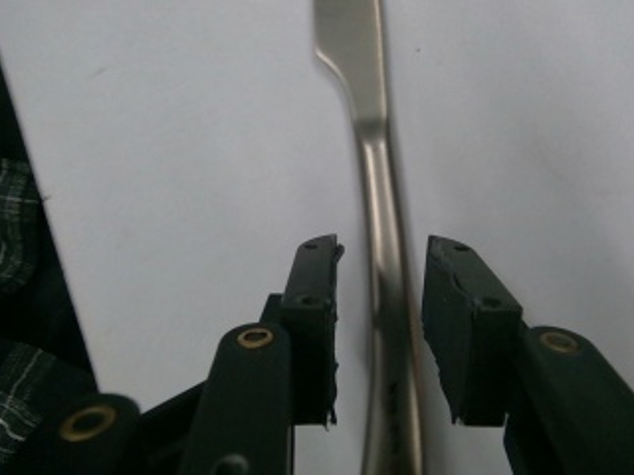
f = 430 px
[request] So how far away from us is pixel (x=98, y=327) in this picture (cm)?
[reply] approximately 13.6 cm
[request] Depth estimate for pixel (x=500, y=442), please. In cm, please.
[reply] approximately 11.3 cm
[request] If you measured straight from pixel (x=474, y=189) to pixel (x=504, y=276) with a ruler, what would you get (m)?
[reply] approximately 0.027 m
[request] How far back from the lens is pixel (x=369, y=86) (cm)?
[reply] approximately 13.6 cm
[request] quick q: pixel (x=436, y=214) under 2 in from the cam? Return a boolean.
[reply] false
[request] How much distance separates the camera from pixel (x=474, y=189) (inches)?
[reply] approximately 5.0 in
